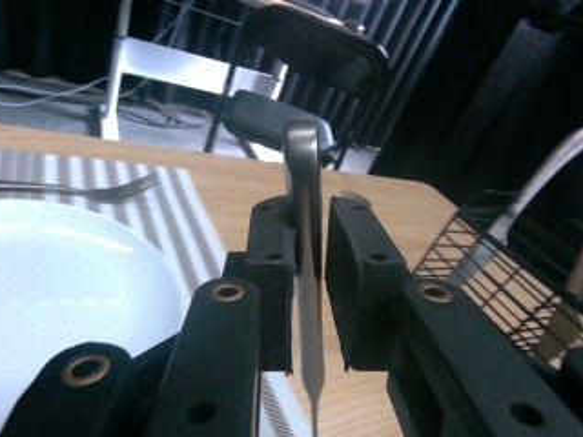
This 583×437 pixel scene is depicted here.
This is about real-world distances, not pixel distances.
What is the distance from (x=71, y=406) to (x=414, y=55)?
266.4 centimetres

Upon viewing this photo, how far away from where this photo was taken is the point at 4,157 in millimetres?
357

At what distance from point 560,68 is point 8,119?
6.486ft

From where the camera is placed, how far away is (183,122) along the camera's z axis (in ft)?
6.54

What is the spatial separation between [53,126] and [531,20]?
1777mm

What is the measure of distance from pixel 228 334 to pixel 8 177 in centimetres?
37.3

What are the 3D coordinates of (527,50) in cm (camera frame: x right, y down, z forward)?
(81.3, -58.3, 140.0)

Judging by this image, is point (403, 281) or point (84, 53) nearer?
point (403, 281)

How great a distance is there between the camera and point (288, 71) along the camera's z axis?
83.18 inches

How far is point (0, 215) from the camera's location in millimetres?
280

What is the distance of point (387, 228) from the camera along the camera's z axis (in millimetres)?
552

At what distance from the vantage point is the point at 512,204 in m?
0.37

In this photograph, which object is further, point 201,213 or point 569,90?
point 569,90

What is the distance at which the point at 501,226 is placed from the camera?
0.36 meters

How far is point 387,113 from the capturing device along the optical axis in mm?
2581

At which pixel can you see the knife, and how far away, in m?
(303, 226), 0.091 m

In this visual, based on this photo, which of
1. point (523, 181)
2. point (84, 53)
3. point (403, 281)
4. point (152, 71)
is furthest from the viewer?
point (84, 53)

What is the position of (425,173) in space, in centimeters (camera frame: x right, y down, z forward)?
(52.9, -17.7, 159.8)
